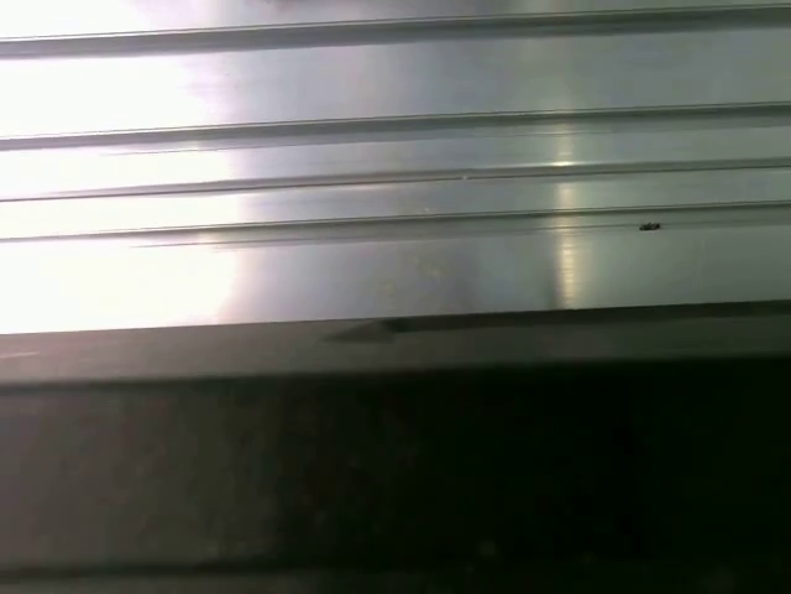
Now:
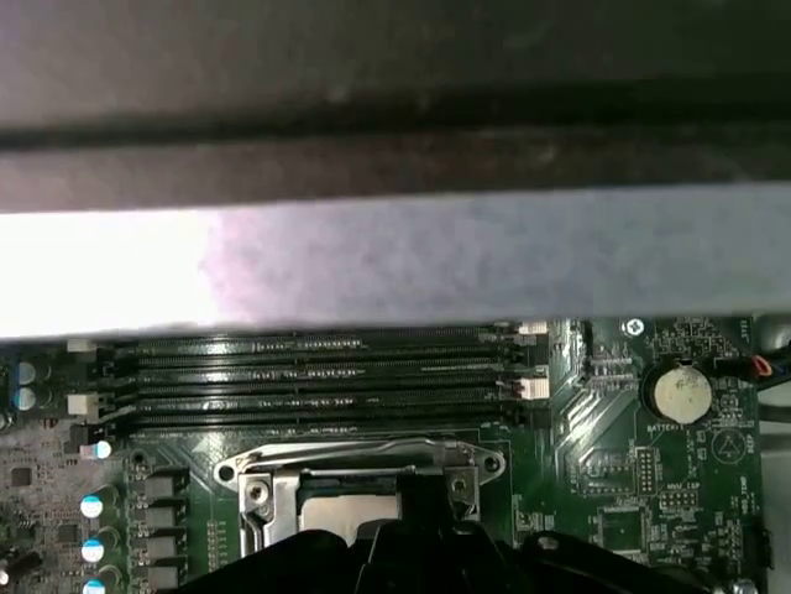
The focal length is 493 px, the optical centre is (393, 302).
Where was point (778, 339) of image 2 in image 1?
out of view
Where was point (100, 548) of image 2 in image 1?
out of view
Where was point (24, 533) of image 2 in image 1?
out of view
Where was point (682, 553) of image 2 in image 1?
out of view
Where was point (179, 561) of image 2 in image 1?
out of view
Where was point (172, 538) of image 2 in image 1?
out of view
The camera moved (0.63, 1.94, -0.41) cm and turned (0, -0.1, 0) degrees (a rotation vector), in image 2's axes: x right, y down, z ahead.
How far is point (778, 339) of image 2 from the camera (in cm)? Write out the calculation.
In image 1: out of view, so can't triangulate
Depth by eye: about 18.6 cm
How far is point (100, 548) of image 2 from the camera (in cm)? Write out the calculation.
In image 1: out of view, so can't triangulate
Depth by eye: about 16.5 cm
